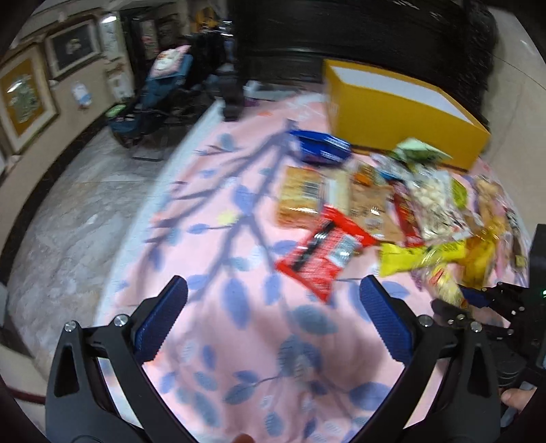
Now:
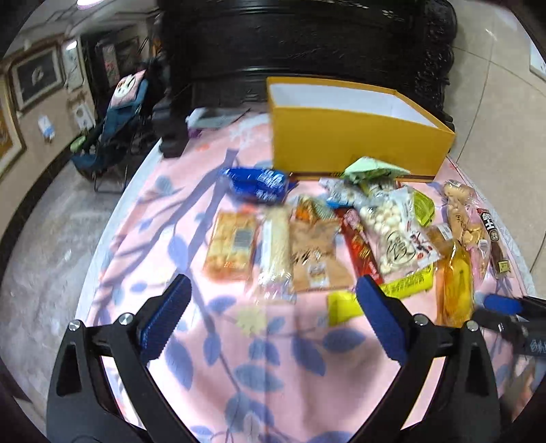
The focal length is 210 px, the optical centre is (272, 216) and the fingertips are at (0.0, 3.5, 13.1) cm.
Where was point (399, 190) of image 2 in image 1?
[440, 172]
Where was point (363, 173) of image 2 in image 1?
[412, 152]
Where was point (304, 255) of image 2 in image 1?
[362, 211]
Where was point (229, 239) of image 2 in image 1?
[299, 189]
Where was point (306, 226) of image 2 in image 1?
[364, 188]
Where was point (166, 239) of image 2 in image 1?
[229, 188]
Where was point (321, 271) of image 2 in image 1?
[378, 225]
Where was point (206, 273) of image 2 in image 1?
[271, 219]
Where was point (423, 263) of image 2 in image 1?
[457, 237]
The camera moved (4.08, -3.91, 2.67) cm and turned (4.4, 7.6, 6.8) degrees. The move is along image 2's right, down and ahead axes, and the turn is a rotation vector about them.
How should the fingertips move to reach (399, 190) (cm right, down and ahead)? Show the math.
Match in image 1: (440, 172)
Lens distortion: too large to triangulate
Estimated depth ≈ 23.7 cm
Right of the camera ≈ 16.5 cm
Down from the camera ≈ -3.4 cm
Offset = (right, down, depth) - fingertips = (16.5, -3.4, 23.7) - (0.0, 3.5, 13.1) = (16.5, -6.9, 10.6) cm
Between the fingers? no
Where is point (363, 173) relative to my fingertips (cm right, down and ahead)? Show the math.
Match in image 1: (412, 152)
Lens distortion: too large to triangulate
Estimated depth ≈ 25.6 cm
Right of the camera ≈ 12.1 cm
Down from the camera ≈ -5.7 cm
Offset = (right, down, depth) - fingertips = (12.1, -5.7, 25.6) - (0.0, 3.5, 13.1) = (12.1, -9.2, 12.5) cm
Between the fingers? no
